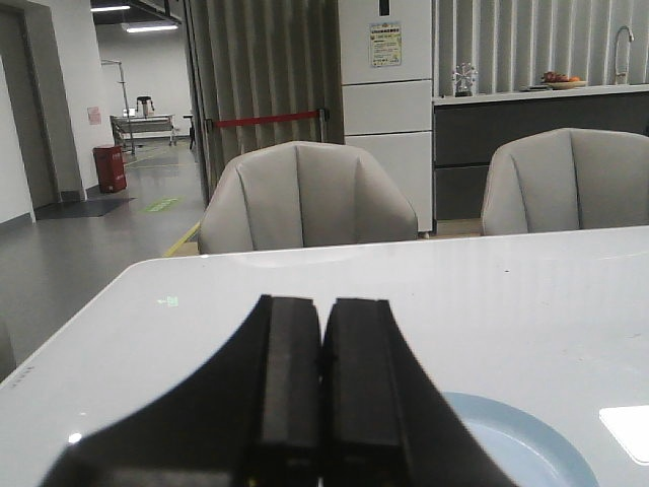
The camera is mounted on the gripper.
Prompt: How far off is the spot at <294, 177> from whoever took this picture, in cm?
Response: 120.5 cm

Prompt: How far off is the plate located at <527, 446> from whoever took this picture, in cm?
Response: 39.0 cm

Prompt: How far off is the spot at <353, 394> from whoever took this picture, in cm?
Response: 8.2 cm

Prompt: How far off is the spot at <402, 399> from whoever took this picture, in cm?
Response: 8.1 cm

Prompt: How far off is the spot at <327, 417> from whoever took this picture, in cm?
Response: 8.0 cm

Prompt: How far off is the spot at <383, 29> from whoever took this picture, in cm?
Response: 307.6 cm

